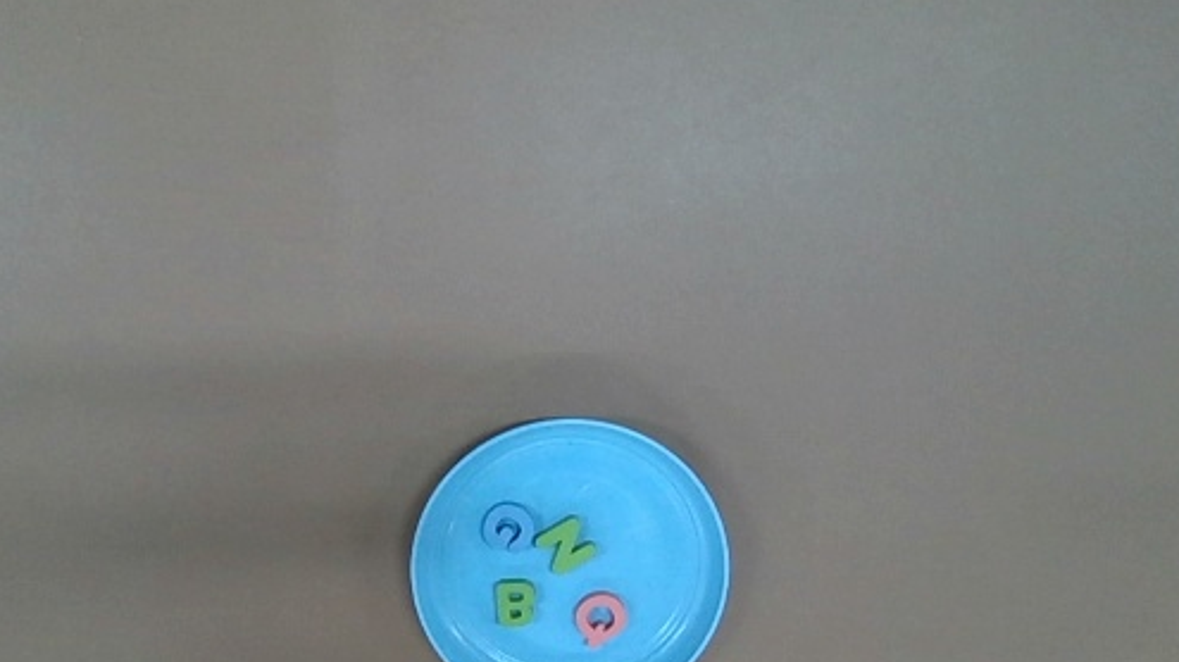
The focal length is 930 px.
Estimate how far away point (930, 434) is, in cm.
56.8
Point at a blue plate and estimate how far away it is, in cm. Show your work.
Position in the image: (568, 546)
Opposite edges: (413, 569), (730, 569)
Size in the image = 730 − 413 = 317 px
True size ≈ 19.7 cm
Distance = focal length × true size ÷ size in the image = 930 × 19.7 ÷ 317 = 57.8 cm
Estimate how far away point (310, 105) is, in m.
0.539
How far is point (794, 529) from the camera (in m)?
0.585
